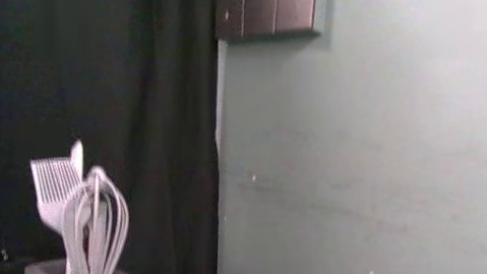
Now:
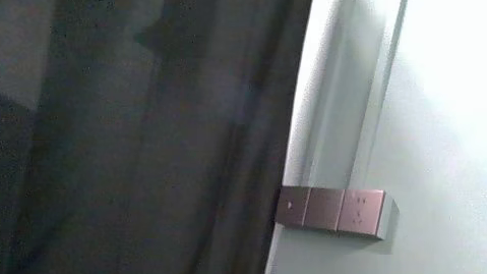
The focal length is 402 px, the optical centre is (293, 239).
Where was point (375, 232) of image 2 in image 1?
[311, 24]
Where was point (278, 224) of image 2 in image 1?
[220, 41]
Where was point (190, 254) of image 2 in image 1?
[136, 82]
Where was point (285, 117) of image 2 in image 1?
out of view
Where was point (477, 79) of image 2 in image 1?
out of view
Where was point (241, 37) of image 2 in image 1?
out of view
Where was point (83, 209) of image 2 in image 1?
[8, 39]
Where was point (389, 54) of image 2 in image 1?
out of view
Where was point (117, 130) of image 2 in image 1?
out of view
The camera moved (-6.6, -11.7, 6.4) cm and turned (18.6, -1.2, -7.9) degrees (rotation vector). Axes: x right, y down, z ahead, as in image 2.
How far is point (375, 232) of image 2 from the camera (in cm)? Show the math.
Match in image 1: (311, 24)
Lens distortion: small
Without the rotation = (311, 24) rotated by (-18.6, 1.2, 7.9) degrees = (335, 175)
Shift in y = 175 - 232 = -57 px
Pixels from centre = 175 - 239 = -64 px
Depth = (focal length * move down - pixels from centre * move ahead) / shift = (402 * (-11.7) - (-64) * 6.4) / (-57) = (-4703.4 - (-409.6)) / (-57) = -4293.8 / (-57) = 75.3 cm
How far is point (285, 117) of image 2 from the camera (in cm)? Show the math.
Match in image 1: out of view, so can't triangulate
Depth ≈ 92.3 cm
